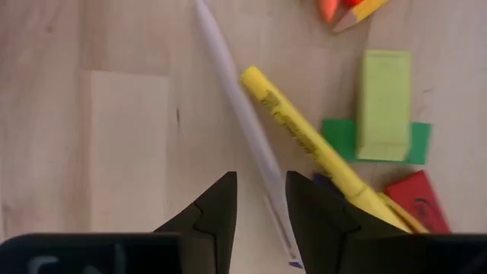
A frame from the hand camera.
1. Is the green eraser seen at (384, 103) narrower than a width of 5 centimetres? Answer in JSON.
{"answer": true}
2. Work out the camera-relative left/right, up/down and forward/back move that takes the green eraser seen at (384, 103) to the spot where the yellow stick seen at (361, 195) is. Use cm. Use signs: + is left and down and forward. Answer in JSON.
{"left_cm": 1.2, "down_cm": 4.1, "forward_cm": -0.2}
